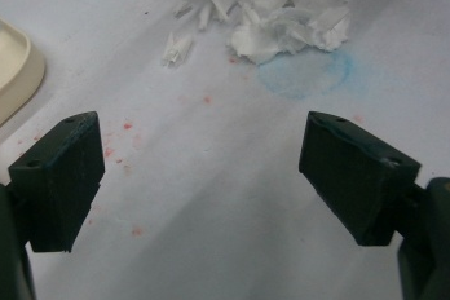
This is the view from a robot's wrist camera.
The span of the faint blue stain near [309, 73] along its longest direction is 0.045 m.
